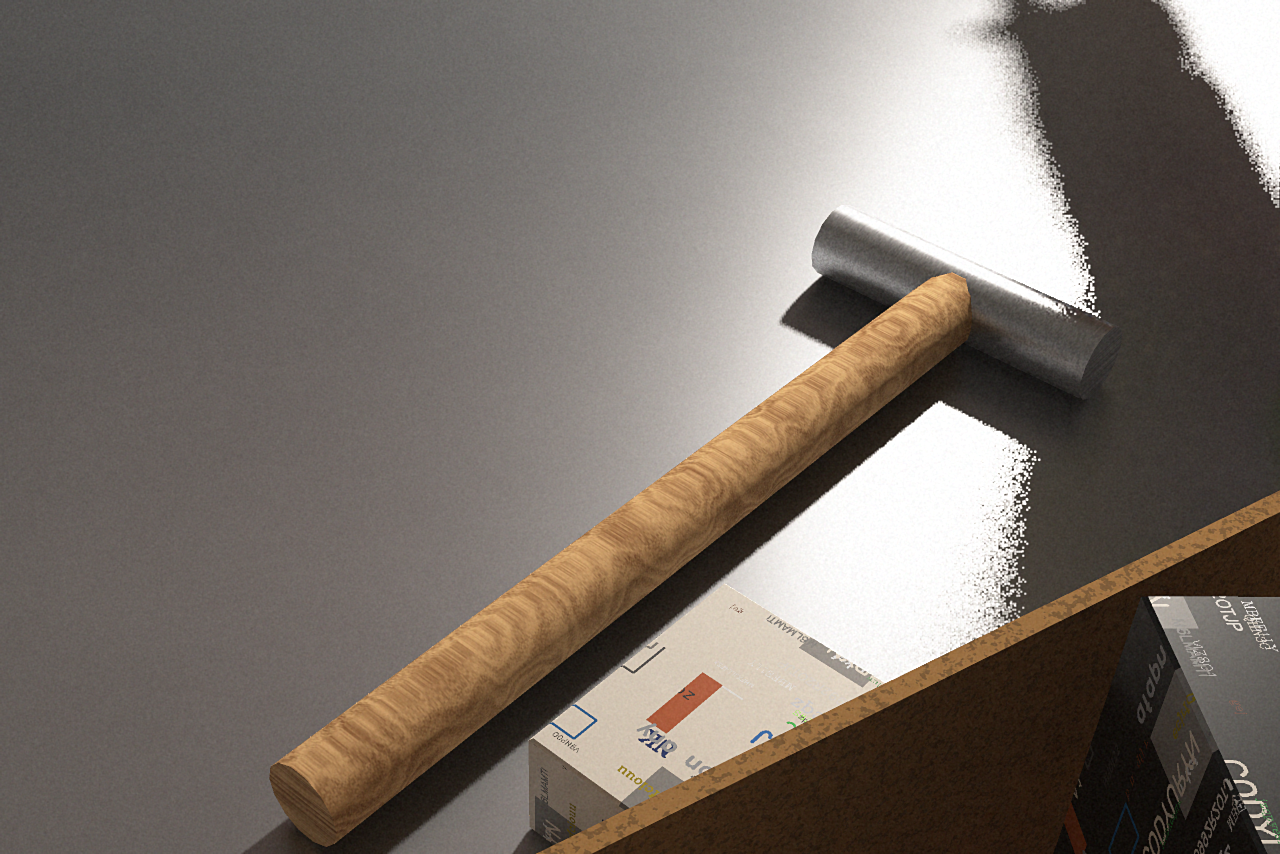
the hammer at (691, 508) depth estimate: 20.4 in.
distance camera to pixel (244, 805): 18.1 in.
distance between the hammer at (691, 508) and pixel (1027, 826): 6.1 in.
depth to pixel (1027, 826): 15.6 in.
closer to camera (pixel (723, 188) vs pixel (1034, 788)): Pixel (1034, 788).
pixel (918, 342)–pixel (185, 584) distance: 9.7 in.
viewer distance to pixel (918, 342): 23.2 in.
nearer to lens (pixel (185, 584) / pixel (221, 295)): Pixel (185, 584).
